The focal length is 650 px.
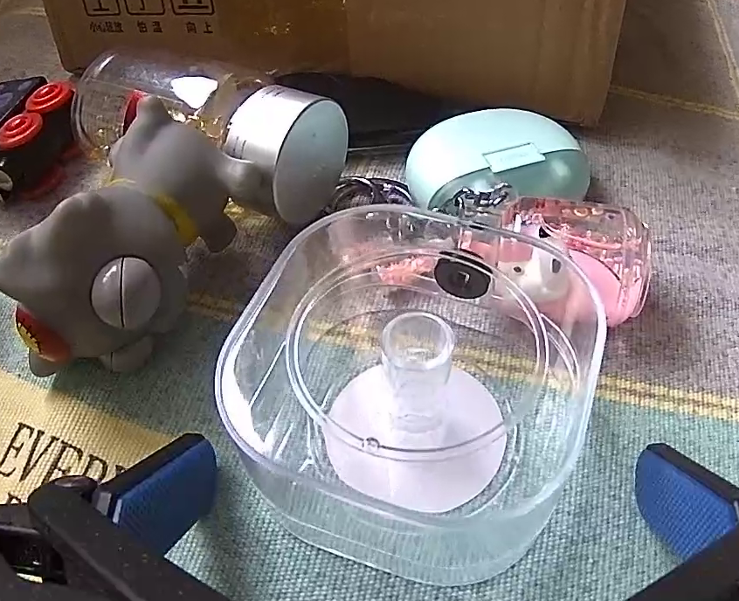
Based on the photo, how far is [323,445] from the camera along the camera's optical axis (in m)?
0.137

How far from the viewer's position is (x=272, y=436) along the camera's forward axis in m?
0.134

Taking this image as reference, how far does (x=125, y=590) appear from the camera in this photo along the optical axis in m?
0.065

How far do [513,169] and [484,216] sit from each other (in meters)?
0.021

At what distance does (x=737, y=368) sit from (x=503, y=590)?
94 mm

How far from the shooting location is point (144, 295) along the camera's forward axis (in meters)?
0.145

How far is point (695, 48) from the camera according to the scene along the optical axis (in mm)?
283

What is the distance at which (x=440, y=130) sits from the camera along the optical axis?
0.202 metres

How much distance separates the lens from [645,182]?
0.702 feet

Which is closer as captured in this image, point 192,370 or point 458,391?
point 458,391

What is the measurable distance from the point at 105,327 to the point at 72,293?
0.012 meters

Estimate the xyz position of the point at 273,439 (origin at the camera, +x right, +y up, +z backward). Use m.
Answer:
(-0.020, -0.029, -0.134)

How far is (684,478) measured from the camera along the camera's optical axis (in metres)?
0.104

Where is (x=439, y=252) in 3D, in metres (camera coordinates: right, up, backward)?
(0.017, 0.011, -0.153)

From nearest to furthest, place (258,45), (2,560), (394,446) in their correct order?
(2,560), (394,446), (258,45)

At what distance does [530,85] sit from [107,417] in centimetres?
17.8
